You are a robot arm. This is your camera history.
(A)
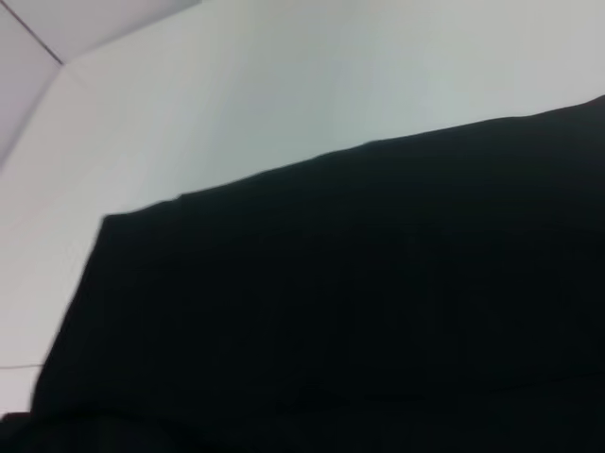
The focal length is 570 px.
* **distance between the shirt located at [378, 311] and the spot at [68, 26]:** 855 millimeters
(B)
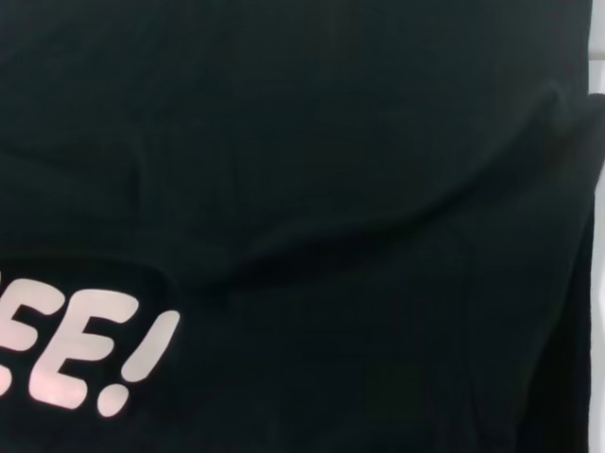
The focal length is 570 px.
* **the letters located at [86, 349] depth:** 258 millimeters
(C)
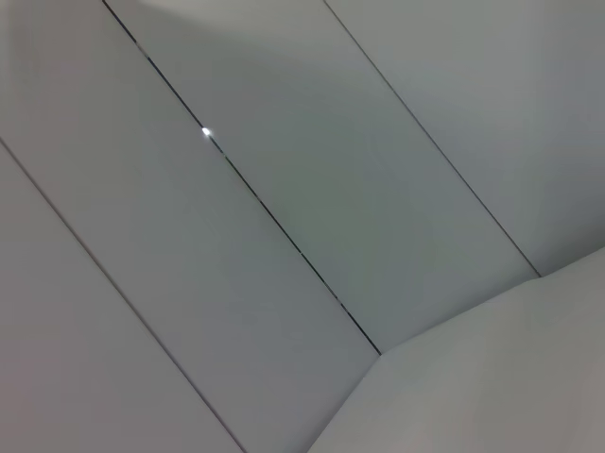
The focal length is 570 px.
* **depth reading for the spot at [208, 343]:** 1093 millimeters
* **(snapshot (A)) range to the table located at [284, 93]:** 656 millimeters
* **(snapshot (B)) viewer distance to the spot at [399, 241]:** 248 millimeters
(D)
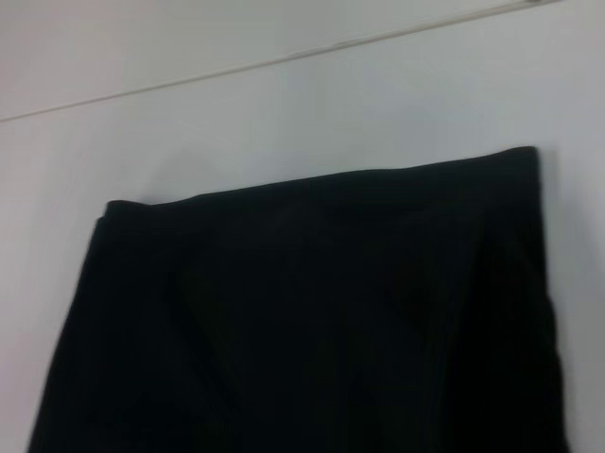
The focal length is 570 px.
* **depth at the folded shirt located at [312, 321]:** 284 millimeters
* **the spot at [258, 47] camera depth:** 393 millimeters
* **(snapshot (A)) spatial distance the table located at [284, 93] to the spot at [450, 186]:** 276 millimeters
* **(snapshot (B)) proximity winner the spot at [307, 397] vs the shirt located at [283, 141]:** The spot at [307, 397]
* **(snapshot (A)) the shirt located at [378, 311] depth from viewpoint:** 414 millimeters
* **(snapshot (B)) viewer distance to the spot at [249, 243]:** 266 millimeters
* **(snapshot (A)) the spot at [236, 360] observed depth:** 451 millimeters
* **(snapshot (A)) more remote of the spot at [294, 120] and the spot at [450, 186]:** The spot at [294, 120]
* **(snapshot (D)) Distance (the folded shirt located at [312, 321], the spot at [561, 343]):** 113 millimeters
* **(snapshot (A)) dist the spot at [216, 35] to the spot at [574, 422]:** 705 millimeters
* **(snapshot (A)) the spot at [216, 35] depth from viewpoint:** 835 millimeters
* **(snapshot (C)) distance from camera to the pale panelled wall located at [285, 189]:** 1300 millimeters
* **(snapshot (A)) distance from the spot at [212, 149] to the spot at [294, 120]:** 108 millimeters
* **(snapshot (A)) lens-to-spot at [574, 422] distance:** 313 millimeters
